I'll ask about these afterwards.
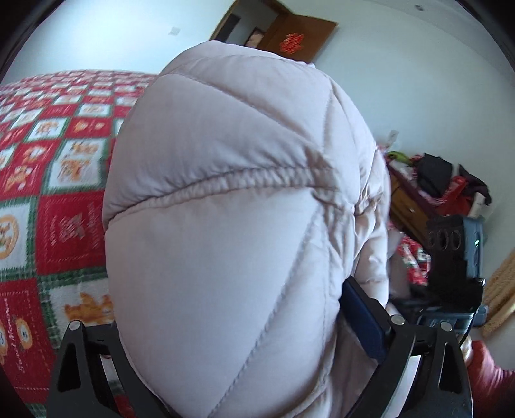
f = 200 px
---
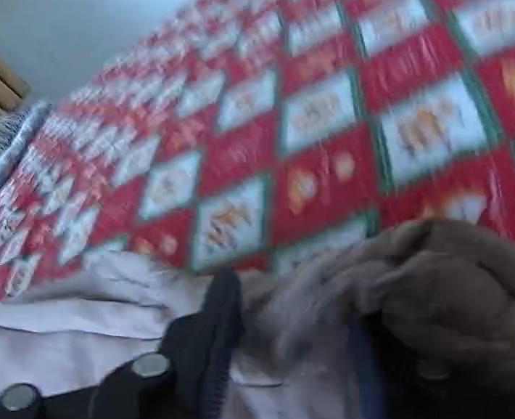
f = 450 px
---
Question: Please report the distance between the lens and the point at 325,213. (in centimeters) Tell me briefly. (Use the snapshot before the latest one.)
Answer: Estimated at 7.8 cm.

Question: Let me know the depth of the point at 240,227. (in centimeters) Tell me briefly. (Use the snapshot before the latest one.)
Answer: That's 6.8 cm.

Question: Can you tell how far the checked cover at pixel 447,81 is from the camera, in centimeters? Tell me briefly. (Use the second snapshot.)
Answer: 31.8 cm or so.

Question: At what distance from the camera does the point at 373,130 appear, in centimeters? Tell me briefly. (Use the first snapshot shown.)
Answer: Depth: 154.3 cm.

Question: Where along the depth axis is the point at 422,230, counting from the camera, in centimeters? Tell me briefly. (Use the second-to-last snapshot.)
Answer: That's 100.9 cm.

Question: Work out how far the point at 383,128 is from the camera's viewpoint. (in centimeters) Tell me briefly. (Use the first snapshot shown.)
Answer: The point at 383,128 sits about 146.7 cm away.

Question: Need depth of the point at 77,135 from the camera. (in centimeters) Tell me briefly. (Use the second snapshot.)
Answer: Roughly 96.7 cm from the viewpoint.

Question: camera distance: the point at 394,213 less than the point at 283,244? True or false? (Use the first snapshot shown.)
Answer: False.

